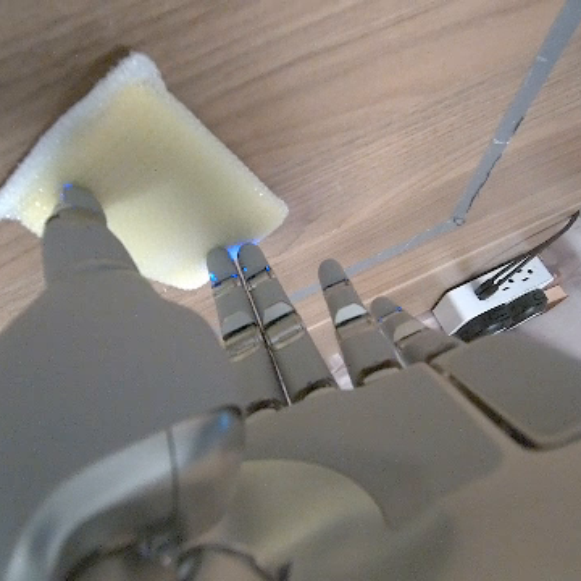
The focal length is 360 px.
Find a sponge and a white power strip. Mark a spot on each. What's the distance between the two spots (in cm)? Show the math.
Sponge: at (129, 147), depth ~ 12.3 cm
White power strip: at (460, 307), depth ~ 49.6 cm
Difference in the image plane ~ 31.5 cm
Depth difference = 49.6 - 12.3 = 37.3 cm
Total distance = sqrt(difference in the image plane**2 + depth difference**2) = sqrt(31.5**2 + 37.3**2) = 48.8 cm
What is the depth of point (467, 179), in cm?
26.2
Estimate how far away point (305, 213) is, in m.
0.217
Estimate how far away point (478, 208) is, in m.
0.314
